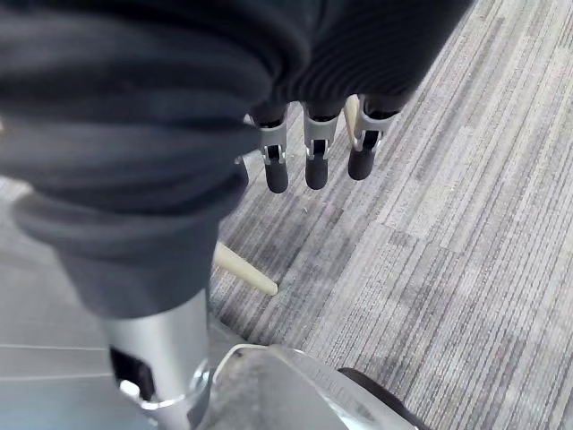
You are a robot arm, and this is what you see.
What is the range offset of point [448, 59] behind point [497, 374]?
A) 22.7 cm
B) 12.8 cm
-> A
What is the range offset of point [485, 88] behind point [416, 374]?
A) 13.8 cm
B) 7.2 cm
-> A
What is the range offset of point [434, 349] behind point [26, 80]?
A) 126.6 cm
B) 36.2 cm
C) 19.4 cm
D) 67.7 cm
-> B
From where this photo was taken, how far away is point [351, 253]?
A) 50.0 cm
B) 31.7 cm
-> A
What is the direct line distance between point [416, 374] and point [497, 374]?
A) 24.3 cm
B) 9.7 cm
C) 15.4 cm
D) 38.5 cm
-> B
